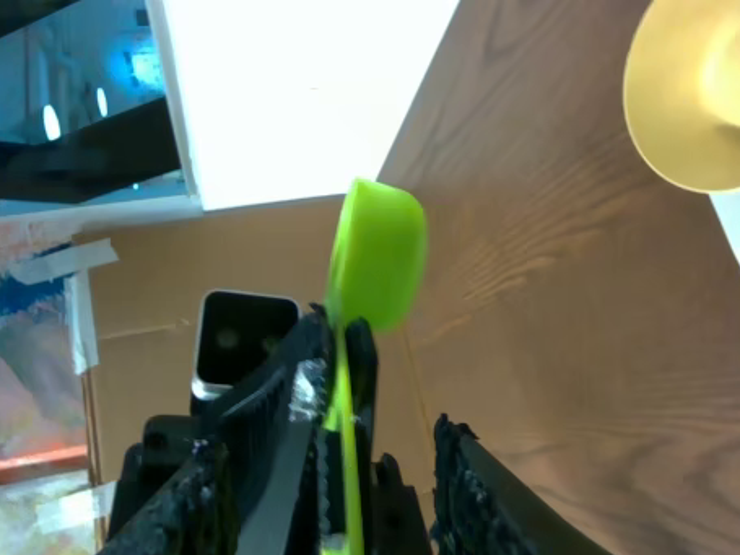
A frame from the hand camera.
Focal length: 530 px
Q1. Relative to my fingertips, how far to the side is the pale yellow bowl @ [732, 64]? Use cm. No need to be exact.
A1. right 23

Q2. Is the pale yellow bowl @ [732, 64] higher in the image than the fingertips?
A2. yes

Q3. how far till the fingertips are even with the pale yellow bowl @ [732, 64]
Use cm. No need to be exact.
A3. 24

